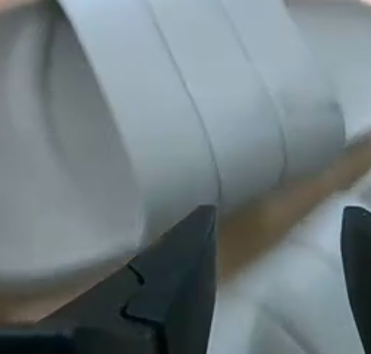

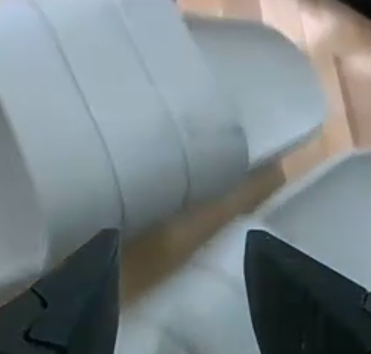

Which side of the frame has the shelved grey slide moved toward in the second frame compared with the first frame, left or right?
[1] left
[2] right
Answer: 1
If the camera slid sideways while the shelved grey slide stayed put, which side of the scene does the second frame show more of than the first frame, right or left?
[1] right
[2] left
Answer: 1
